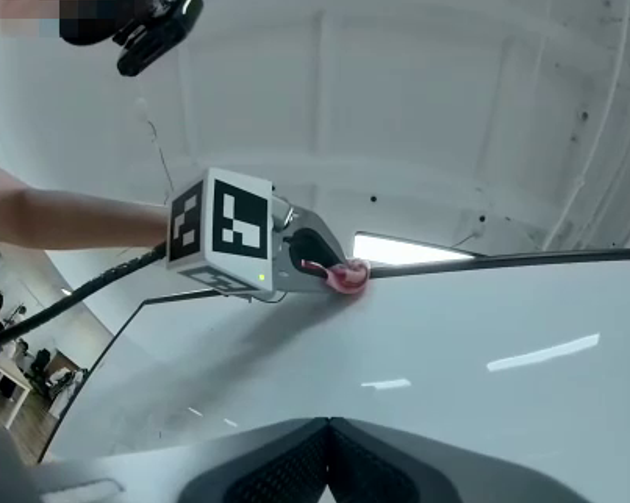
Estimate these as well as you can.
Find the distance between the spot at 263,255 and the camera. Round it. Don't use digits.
Nineteen centimetres.
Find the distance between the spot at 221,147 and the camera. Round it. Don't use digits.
Two hundred forty centimetres.
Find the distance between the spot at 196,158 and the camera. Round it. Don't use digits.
Two hundred fifty-one centimetres.
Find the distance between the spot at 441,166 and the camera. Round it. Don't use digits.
One hundred ninety-two centimetres.
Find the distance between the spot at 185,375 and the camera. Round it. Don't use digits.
Twenty-five centimetres.
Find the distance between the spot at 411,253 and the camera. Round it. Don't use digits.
One hundred forty-nine centimetres.
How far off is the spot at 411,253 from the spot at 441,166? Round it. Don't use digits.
One hundred centimetres.
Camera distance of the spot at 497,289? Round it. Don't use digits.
Eighteen centimetres.
